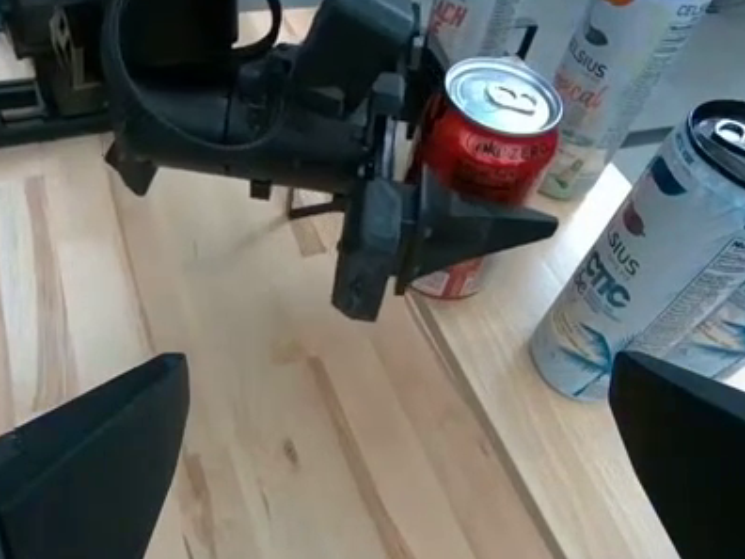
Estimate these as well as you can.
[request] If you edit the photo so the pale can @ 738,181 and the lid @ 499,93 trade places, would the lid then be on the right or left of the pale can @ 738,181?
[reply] Right.
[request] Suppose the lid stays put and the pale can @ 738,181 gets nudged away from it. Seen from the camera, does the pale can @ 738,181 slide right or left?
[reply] Right.
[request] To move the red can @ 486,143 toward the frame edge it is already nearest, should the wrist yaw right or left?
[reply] Left.
